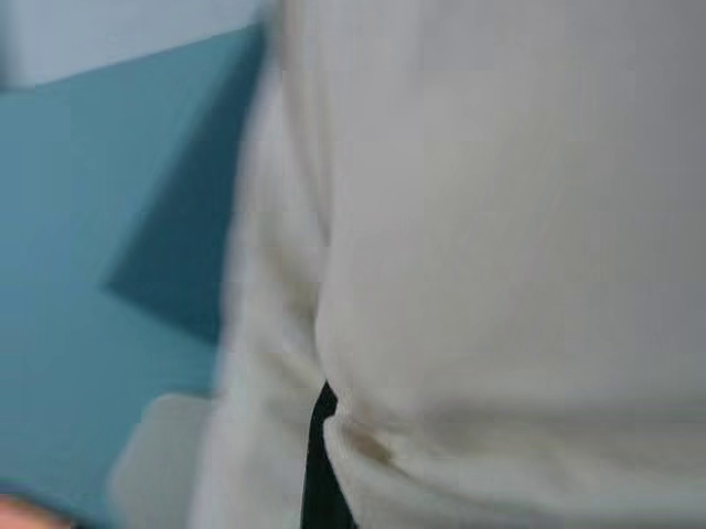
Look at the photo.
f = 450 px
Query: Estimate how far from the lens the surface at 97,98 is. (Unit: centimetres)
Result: 87.8 cm
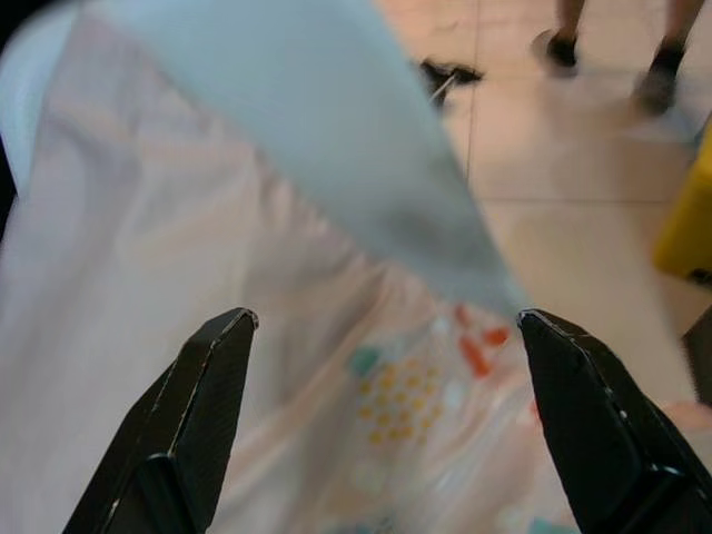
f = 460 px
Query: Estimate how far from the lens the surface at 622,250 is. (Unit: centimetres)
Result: 86.8 cm
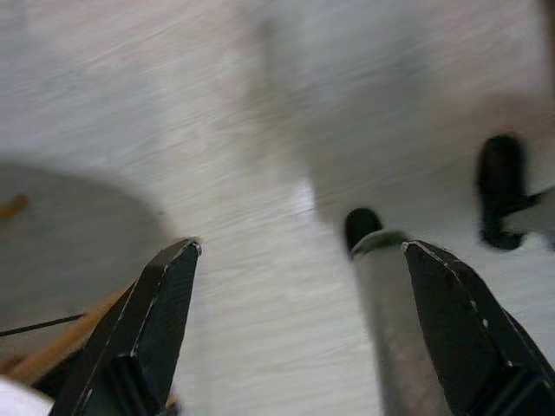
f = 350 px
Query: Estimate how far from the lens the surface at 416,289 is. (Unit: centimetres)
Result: 10.7 cm
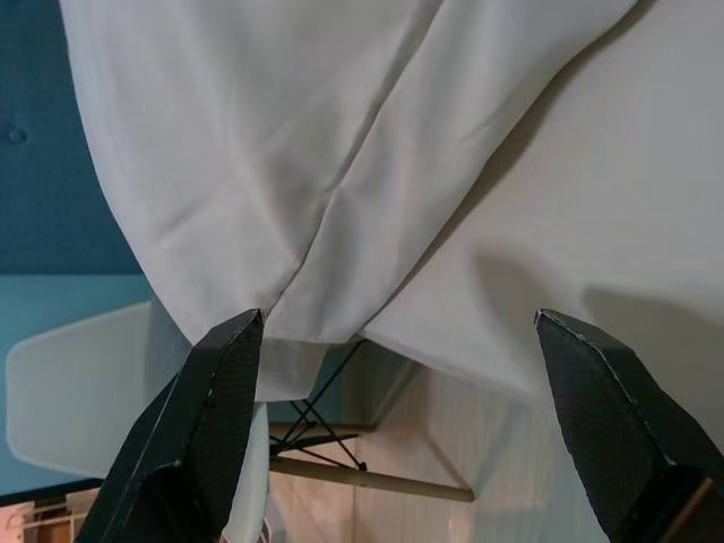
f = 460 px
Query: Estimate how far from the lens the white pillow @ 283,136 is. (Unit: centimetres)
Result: 14.7 cm
